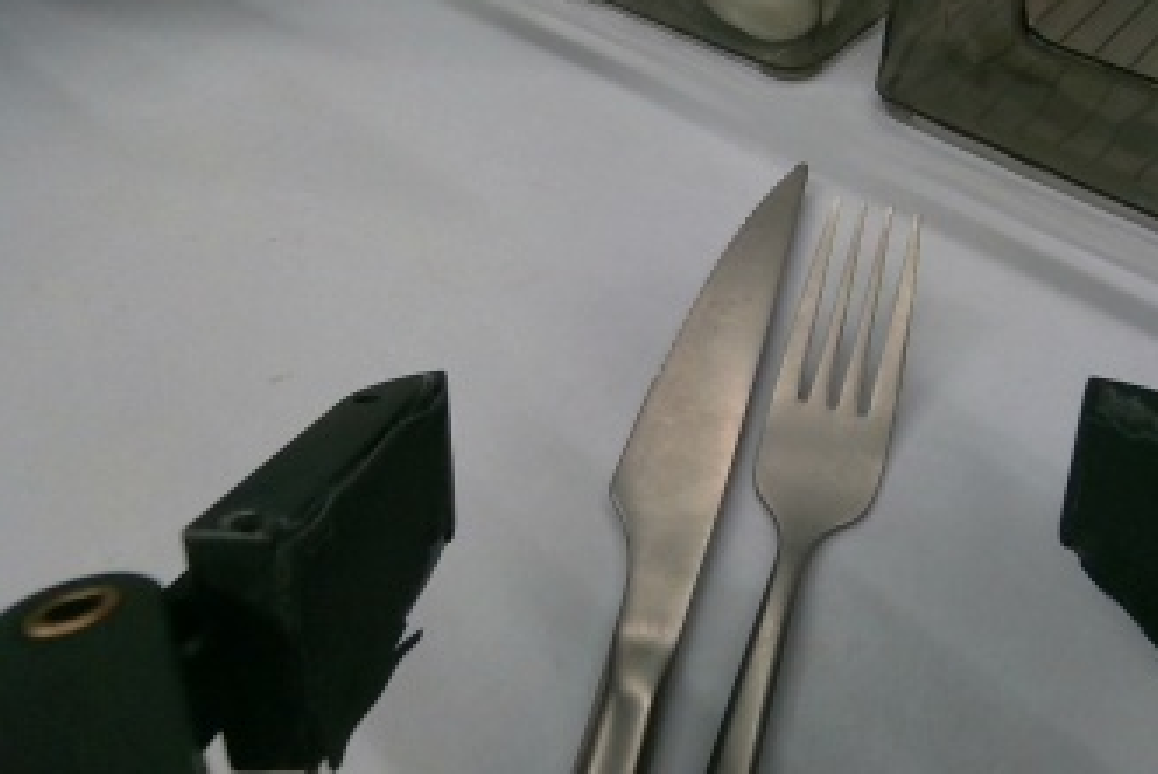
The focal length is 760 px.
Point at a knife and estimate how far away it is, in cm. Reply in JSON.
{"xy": [669, 485], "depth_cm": 14.1}
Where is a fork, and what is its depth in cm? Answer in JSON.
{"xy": [827, 425], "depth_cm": 14.7}
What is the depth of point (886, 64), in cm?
19.8
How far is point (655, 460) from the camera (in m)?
0.145
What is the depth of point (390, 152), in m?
0.213
